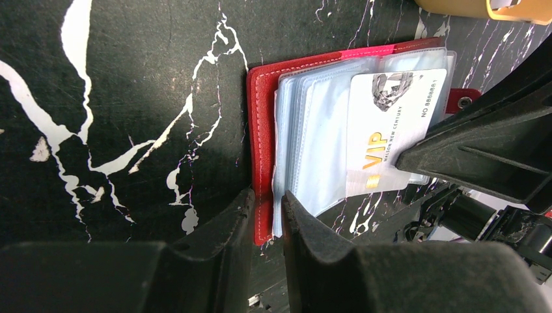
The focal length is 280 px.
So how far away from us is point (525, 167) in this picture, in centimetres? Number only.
16.1
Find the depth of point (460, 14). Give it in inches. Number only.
5.8
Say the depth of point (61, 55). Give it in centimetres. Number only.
7.6
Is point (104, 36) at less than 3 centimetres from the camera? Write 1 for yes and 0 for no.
0
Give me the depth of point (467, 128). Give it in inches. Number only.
6.3
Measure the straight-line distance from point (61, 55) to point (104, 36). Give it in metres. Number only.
0.012
